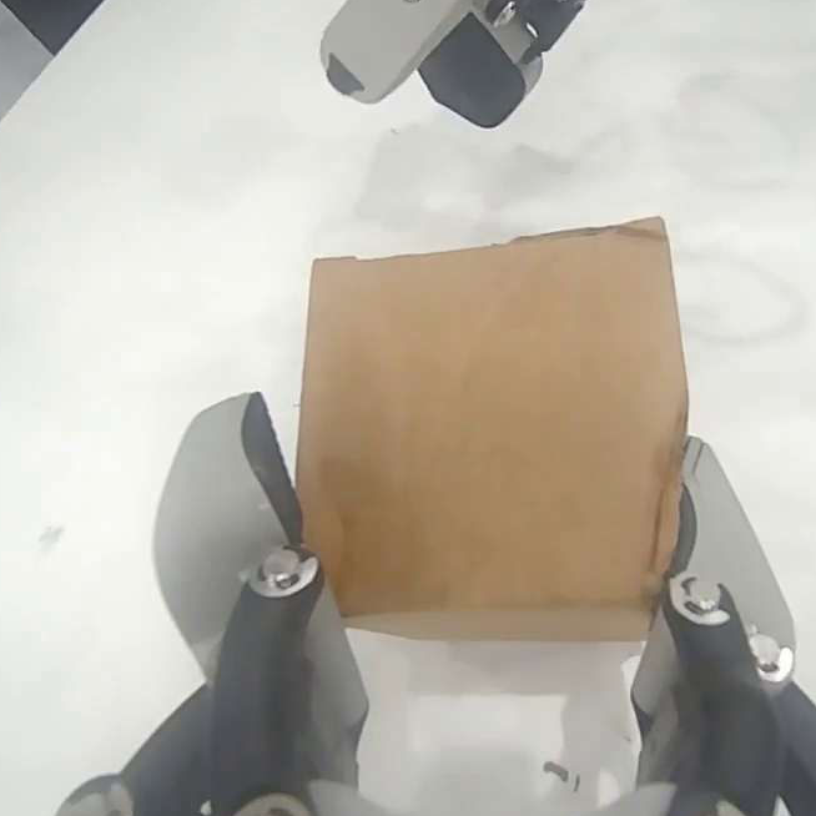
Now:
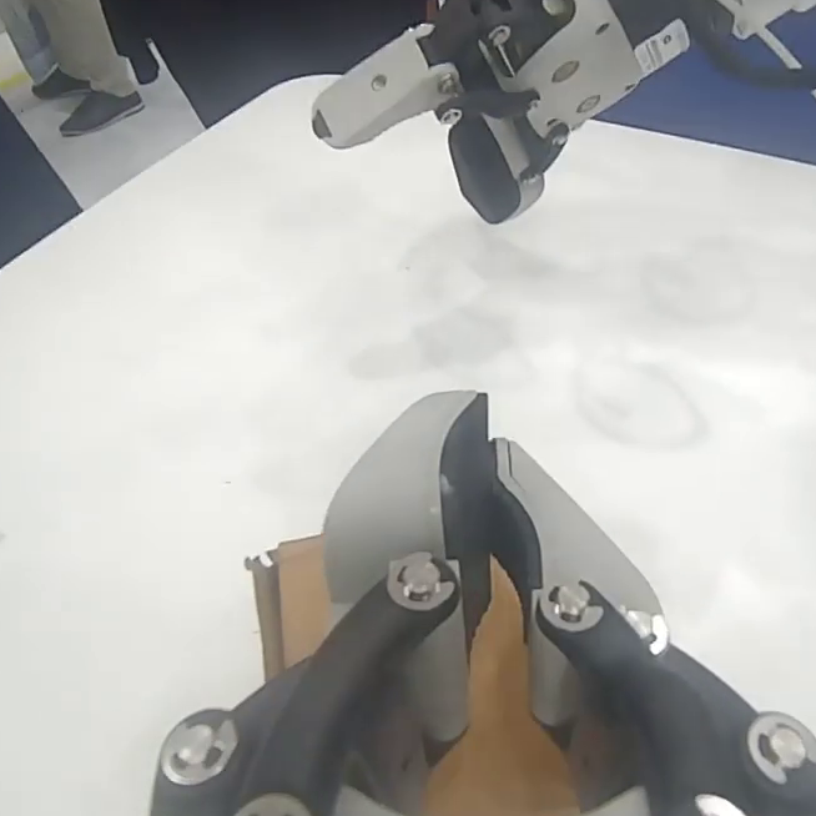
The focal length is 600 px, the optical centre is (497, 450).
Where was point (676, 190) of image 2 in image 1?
[645, 3]
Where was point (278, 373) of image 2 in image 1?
[292, 286]
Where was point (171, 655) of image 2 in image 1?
hidden
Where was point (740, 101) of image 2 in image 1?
out of view
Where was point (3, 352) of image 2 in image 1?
out of view
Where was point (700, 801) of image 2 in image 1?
on the gripper
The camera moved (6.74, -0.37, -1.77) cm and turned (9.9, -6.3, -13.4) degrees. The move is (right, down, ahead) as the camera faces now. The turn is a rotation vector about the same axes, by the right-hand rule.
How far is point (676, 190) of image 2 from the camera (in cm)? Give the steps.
Same point in image 1: (645, 3)
Lens distortion: too large to triangulate
Depth ~ 41.6 cm
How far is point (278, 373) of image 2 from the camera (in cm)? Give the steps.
Same point in image 1: (292, 286)
Lens distortion: small
Corrected for the turn = (292, 286) rotated by (-9.9, 6.3, 13.4) degrees = (398, 363)
Parallax in x = 398 - 278 = 120 px
Pixels from centre = 398 - 497 = -99 px
Depth = (focal length * move right - pixels from centre * move ahead) / parallax = (600 * 6.74 - (-99) * (-1.77)) / 120 = (4044 - 175.23) / 120 = 3868.77 / 120 = 32.2 cm
